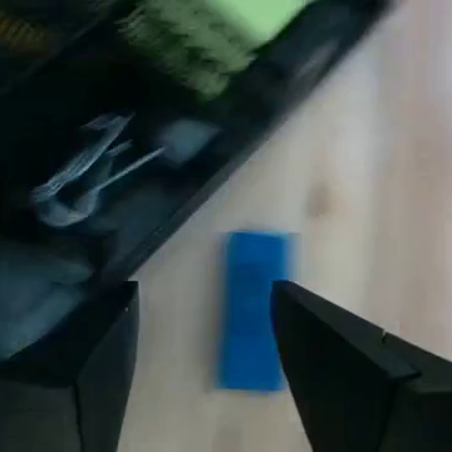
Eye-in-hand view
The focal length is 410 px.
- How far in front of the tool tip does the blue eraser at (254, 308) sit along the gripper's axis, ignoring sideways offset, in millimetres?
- Looks like 14 mm.
